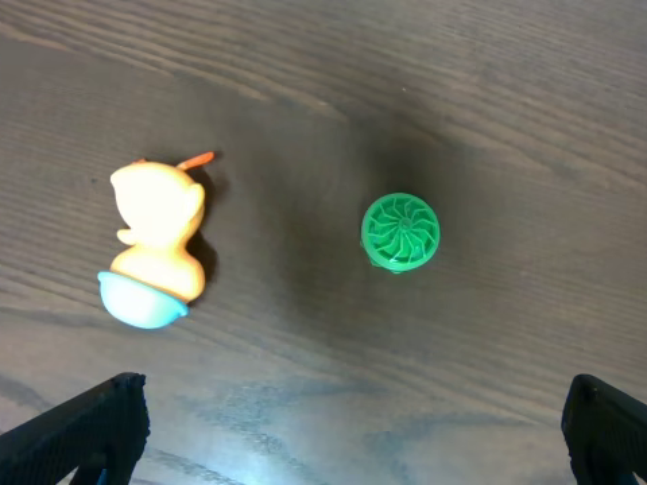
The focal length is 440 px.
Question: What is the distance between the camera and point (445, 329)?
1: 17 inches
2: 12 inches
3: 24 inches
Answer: 2

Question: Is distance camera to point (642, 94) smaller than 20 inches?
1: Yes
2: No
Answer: 1

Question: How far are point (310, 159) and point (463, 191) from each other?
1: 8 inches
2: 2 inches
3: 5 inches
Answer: 3

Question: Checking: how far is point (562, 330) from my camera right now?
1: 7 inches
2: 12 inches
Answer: 2

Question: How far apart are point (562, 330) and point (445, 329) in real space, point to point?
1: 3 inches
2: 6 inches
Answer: 1

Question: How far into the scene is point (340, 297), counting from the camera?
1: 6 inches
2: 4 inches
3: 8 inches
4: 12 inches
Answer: 4

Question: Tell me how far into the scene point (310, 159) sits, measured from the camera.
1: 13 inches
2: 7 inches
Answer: 1

